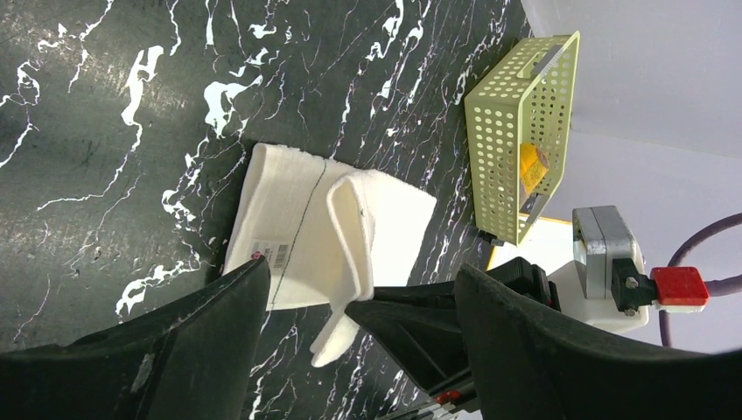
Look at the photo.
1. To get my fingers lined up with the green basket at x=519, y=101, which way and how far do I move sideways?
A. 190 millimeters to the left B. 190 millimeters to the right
B
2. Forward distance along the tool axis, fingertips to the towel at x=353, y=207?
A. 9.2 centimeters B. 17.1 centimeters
A
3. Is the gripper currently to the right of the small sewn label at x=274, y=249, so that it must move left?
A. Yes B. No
A
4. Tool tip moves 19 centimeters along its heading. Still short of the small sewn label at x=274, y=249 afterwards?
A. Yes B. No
B
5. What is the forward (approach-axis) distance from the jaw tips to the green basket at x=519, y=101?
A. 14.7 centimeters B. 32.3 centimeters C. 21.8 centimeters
B
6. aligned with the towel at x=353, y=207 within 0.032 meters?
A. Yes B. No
B
